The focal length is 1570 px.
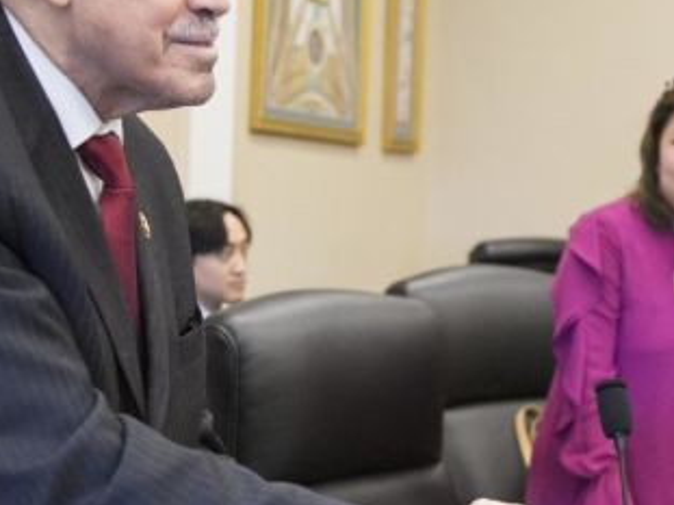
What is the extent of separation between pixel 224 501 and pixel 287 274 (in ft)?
13.8

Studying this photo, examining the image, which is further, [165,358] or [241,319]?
[241,319]

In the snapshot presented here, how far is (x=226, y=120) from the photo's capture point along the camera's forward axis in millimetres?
5141

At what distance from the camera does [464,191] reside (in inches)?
268

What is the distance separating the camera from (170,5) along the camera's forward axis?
1574 mm

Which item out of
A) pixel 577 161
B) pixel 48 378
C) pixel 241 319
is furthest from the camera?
pixel 577 161

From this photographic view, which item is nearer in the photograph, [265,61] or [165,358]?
[165,358]

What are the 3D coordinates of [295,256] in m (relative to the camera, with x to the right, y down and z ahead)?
(-0.14, 0.02, 5.67)

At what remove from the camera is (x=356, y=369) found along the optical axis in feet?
8.64

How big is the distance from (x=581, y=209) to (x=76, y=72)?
520 centimetres

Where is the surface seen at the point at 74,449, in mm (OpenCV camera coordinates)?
(-218, 166, 1348)

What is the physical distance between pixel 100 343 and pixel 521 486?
193 cm

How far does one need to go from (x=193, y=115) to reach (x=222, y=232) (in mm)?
994

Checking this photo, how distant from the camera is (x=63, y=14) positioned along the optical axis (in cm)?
155

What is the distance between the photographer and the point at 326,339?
259cm

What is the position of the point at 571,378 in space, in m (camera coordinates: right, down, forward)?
(0.46, 0.24, 3.04)

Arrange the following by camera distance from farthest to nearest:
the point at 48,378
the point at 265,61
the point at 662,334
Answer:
the point at 265,61 → the point at 662,334 → the point at 48,378

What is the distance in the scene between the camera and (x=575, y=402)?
3023mm

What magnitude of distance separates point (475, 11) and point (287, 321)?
4.40m

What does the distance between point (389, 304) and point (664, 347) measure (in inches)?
26.3

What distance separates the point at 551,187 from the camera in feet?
21.9

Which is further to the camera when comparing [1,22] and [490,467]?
[490,467]

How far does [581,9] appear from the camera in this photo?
259 inches
